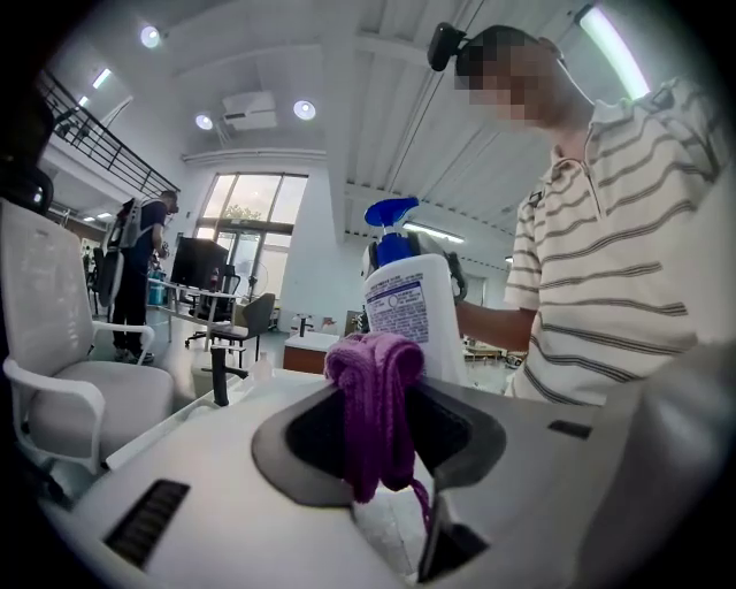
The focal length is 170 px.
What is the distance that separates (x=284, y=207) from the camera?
4.177 metres

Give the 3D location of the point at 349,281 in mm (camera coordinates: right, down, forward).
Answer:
(-545, -304, 4290)

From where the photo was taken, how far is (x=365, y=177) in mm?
2198

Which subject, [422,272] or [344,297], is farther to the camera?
[344,297]

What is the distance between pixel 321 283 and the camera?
4158 mm

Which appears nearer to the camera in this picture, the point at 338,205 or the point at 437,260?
the point at 437,260

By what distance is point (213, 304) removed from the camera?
3.946 ft

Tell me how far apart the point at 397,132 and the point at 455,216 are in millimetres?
1823

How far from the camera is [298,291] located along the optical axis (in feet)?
13.266

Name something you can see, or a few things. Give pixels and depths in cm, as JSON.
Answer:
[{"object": "purple cloth", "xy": [374, 392], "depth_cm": 7.3}]

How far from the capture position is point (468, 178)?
6.091ft

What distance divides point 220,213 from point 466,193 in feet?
19.432

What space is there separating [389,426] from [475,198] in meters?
3.041

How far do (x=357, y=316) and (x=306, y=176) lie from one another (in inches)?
165.16

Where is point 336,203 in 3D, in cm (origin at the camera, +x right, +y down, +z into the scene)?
(-54.8, -143.6, 255.3)

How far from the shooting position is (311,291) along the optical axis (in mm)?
4104

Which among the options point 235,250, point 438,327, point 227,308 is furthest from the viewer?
point 235,250

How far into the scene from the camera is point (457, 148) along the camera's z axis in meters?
1.454
